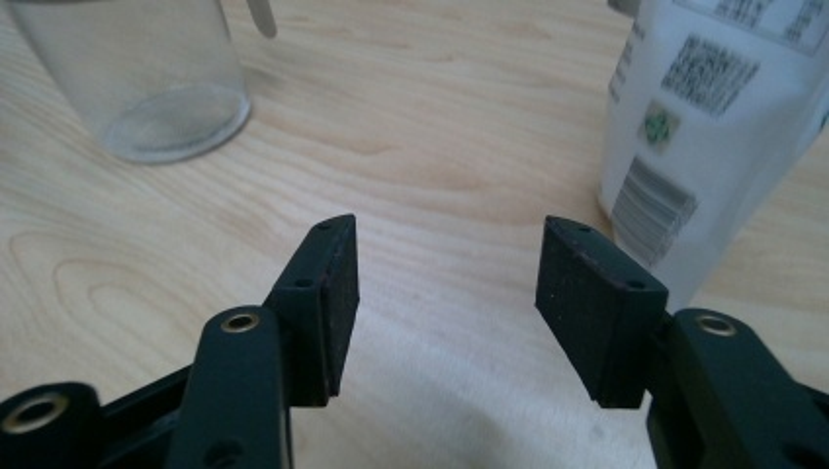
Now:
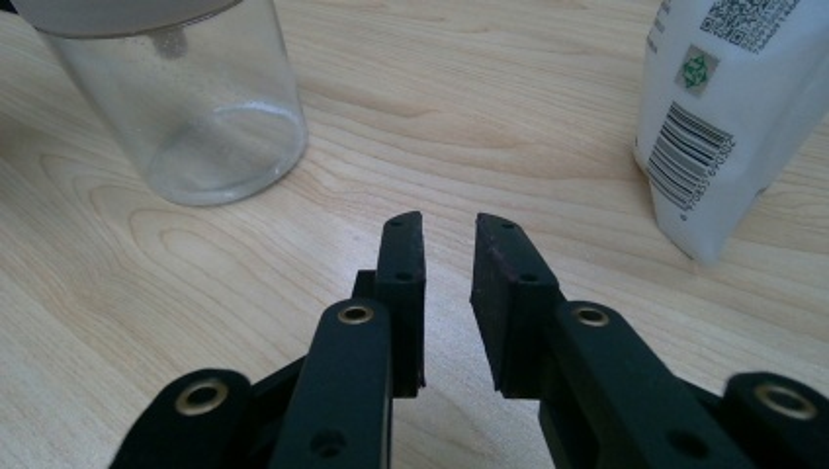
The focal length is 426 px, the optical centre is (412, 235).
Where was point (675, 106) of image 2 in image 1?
[637, 161]
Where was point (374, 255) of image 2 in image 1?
hidden
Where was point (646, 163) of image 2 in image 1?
[610, 212]
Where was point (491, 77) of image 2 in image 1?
[455, 110]
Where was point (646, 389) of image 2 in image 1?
on the gripper
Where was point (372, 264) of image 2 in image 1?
hidden
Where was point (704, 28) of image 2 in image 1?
[665, 86]
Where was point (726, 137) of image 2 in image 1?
[688, 198]
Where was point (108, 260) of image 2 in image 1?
[25, 323]
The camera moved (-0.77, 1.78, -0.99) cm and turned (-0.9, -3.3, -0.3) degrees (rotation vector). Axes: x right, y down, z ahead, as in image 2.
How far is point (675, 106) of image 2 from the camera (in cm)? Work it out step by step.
Same point in image 1: (637, 161)
Lens distortion: small
Corrected for the turn = (637, 161) rotated by (0.9, 3.3, 0.3) degrees = (671, 153)
Shift in y = 153 - 106 = 47 px
Pixels from centre = 153 - 235 = -82 px
Depth = (focal length · move down - pixels from centre · move ahead) / shift = (426 · 1.78 - (-82) · (-0.99)) / 47 = (758.28 - 81.18) / 47 = 677.1 / 47 = 14.4 cm
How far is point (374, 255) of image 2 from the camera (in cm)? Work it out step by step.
Same point in image 1: hidden, so can't triangulate
Depth ≈ 16.3 cm
